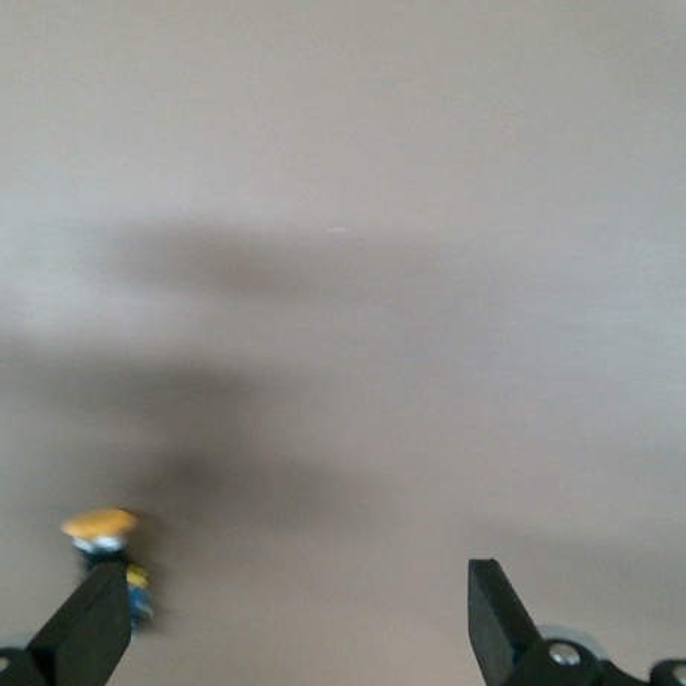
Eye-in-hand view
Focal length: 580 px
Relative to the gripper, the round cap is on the left.
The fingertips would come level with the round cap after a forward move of 20.3 cm.
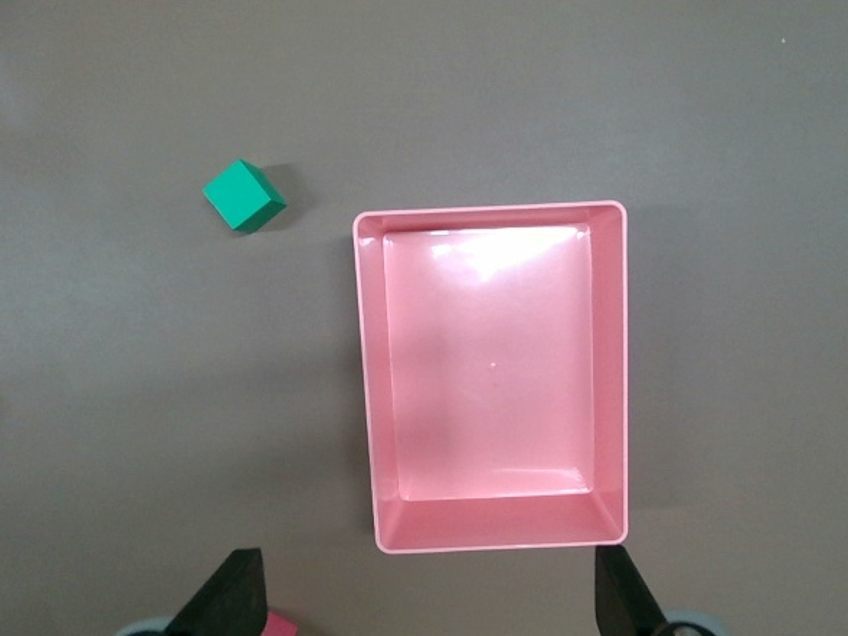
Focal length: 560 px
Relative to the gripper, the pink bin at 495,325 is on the right.
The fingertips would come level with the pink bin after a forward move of 44.3 cm.
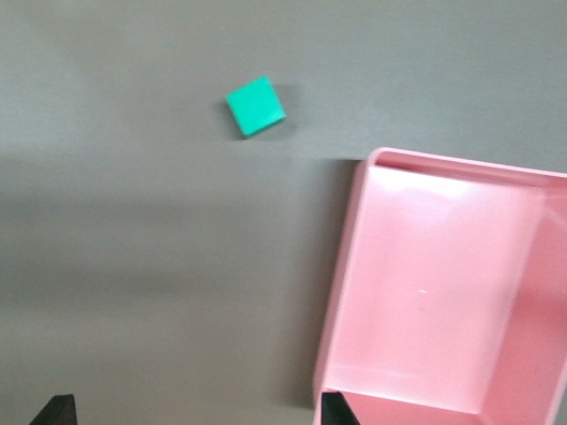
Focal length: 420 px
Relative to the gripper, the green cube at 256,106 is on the right.
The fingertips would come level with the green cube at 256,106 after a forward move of 30.9 cm.
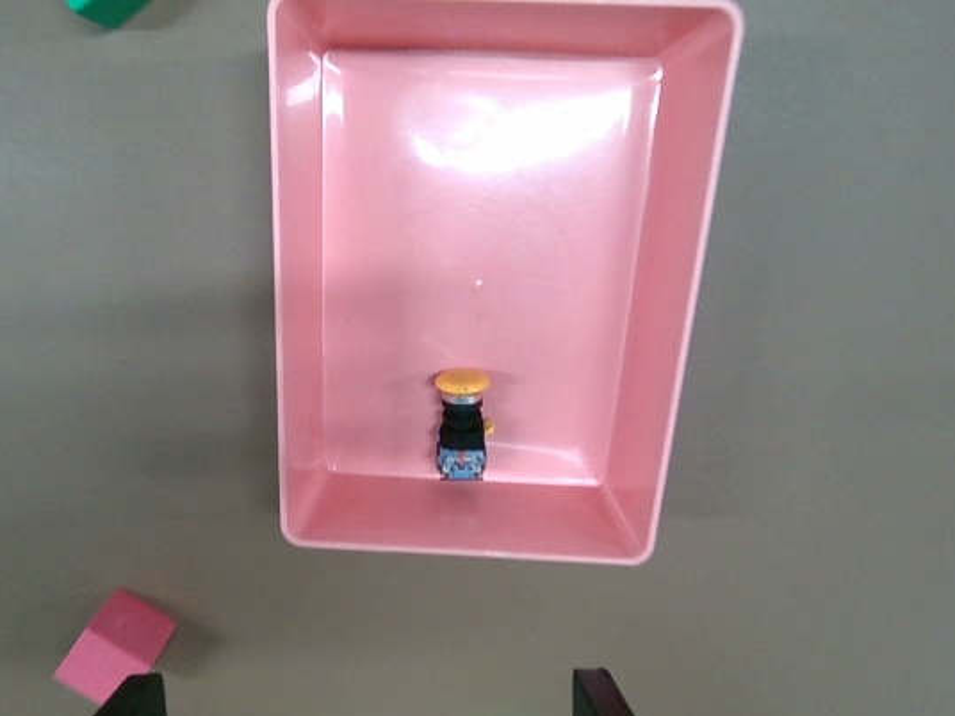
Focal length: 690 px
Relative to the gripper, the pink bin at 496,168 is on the right.
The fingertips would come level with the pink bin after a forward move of 32.0 cm.
